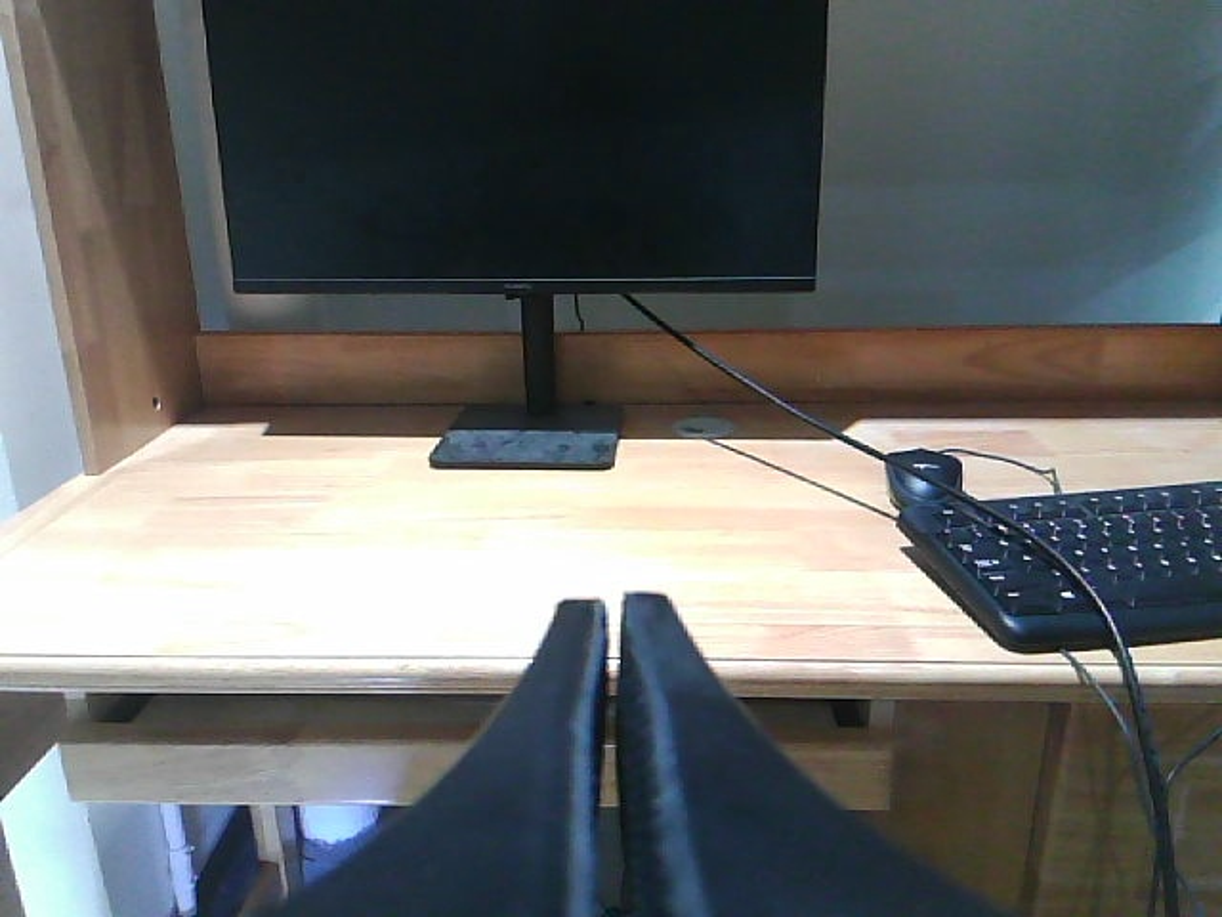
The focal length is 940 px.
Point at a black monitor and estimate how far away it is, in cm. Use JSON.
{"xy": [518, 144], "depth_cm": 85.8}
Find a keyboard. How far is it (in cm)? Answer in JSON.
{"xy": [1108, 554], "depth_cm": 63.9}
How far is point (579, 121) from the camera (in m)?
0.851
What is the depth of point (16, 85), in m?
0.748
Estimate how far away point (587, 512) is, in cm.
77.5
